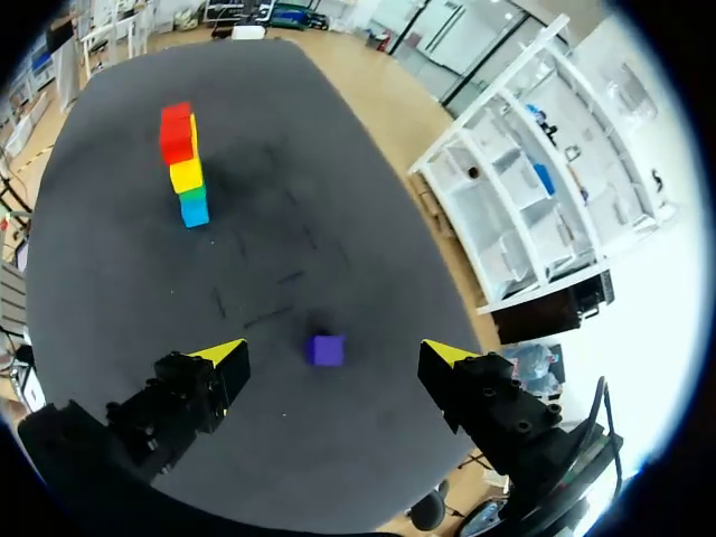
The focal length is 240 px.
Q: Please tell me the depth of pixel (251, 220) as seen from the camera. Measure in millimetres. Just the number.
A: 274
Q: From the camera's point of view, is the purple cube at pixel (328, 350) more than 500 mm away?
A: no
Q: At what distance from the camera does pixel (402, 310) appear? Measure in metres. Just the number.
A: 0.312
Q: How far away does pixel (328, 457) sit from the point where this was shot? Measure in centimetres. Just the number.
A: 20.4
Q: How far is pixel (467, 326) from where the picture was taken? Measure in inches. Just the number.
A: 13.8
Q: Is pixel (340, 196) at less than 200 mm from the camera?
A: no
